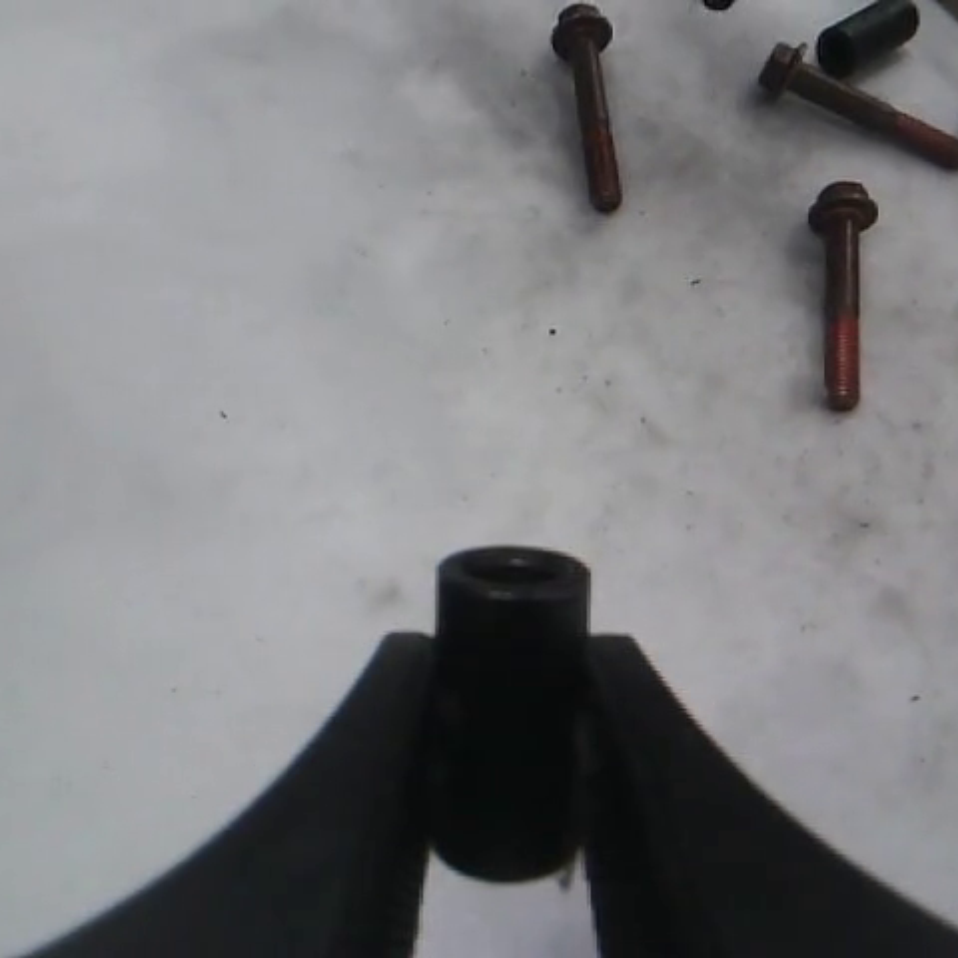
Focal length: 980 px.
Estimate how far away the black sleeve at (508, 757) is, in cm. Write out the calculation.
True span ≈ 3.7 cm
Edge pixels: (504, 883), (515, 548)
Span in pixels = √((515 - 504)² + (883 - 548)²) = 335 px
Depth = focal length · true span / span in pixels = 980 · 3.7 / 335 = 10.8 cm
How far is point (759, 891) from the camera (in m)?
0.07
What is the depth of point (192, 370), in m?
0.27
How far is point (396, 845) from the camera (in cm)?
8.4
